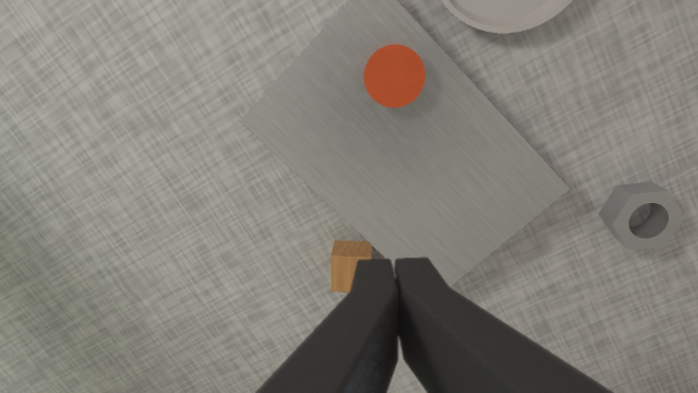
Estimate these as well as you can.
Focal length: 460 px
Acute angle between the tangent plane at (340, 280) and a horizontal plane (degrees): 0
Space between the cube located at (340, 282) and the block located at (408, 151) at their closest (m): 0.006
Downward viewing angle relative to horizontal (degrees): 72
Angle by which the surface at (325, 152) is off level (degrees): 0
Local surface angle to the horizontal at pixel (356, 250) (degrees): 90
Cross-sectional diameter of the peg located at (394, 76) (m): 0.029
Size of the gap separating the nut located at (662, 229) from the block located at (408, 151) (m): 0.034
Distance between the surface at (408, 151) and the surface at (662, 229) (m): 0.145
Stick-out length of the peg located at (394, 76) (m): 0.009
